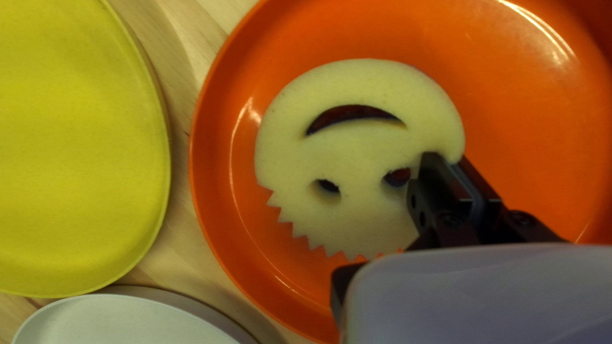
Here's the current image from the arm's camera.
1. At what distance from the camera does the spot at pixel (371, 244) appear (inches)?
7.1 inches.
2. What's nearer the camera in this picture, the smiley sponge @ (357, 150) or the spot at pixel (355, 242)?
The smiley sponge @ (357, 150).
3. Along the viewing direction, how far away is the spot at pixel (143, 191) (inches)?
9.2 inches.
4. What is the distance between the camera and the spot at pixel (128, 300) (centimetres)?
27.1 centimetres.
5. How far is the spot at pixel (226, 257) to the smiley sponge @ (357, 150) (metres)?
0.119 metres.
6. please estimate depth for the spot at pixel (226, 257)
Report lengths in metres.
0.222 metres.
